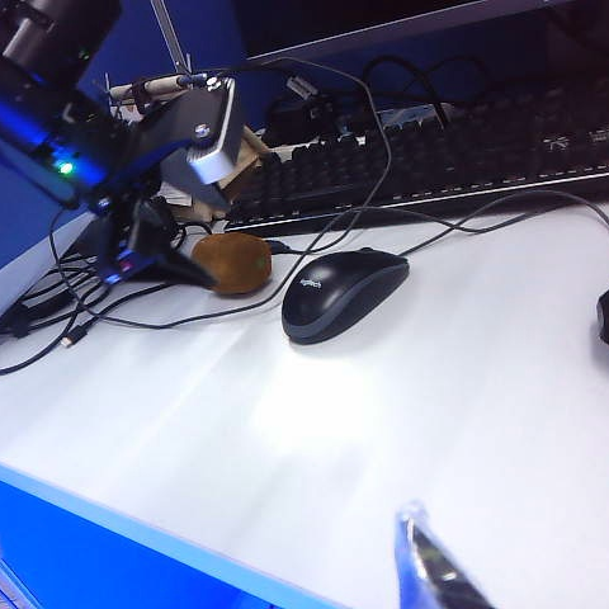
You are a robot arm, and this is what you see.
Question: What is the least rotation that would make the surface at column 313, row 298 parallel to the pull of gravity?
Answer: 65°

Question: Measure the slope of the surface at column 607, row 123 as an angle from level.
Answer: 10°

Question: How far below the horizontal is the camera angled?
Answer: 32°

